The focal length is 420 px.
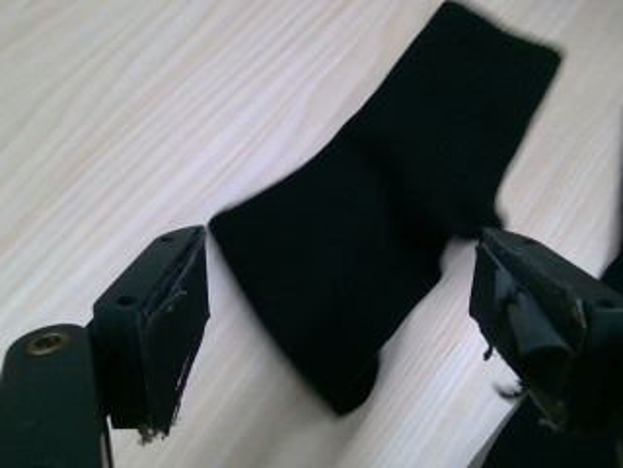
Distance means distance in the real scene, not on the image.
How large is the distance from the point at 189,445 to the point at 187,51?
0.193m

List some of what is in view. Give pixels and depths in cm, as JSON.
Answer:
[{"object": "brass-coloured rivet", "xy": [47, 344], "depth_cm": 6.6}]

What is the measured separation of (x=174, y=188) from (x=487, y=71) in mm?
175

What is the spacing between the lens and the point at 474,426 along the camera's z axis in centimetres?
16.0

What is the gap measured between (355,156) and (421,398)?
0.111 meters

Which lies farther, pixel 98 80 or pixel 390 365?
pixel 98 80

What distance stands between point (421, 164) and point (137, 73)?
0.507 feet

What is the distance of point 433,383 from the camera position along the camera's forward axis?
0.542 ft

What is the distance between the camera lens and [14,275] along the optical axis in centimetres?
17.5

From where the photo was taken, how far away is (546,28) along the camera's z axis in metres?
0.244

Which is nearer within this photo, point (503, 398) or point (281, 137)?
point (503, 398)

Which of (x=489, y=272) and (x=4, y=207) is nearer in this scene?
(x=489, y=272)

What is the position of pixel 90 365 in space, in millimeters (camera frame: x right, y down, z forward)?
(-33, 19, 61)

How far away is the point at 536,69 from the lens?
230 mm

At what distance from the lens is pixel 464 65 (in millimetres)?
229

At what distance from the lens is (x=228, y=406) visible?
0.160m

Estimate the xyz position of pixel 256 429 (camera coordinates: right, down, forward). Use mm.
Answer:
(-21, 73, 157)

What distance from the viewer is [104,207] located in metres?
0.189
